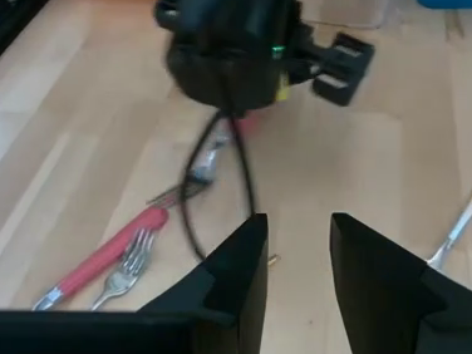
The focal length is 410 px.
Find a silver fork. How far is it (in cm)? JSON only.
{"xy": [123, 278], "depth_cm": 31.0}
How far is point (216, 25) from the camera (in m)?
0.180
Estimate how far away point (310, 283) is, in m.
0.294
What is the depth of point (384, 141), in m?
0.362
